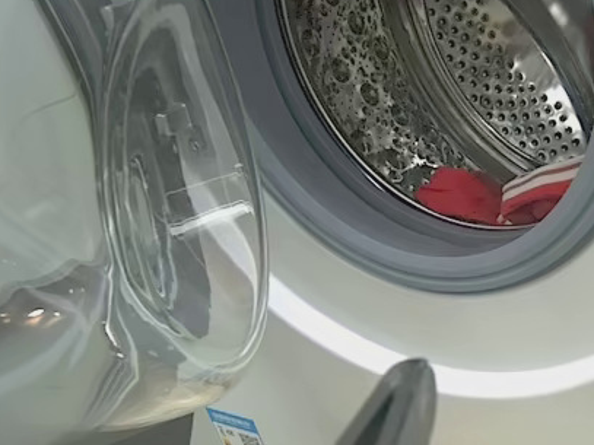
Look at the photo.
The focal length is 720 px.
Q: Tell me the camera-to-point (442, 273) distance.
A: Its depth is about 0.482 m.
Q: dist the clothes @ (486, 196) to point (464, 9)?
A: Straight line: 0.316 m.
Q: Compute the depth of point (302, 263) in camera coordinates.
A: 0.569 m.
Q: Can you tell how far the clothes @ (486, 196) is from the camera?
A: 0.552 m.
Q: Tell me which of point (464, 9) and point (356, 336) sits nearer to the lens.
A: Pretty sure it's point (356, 336).
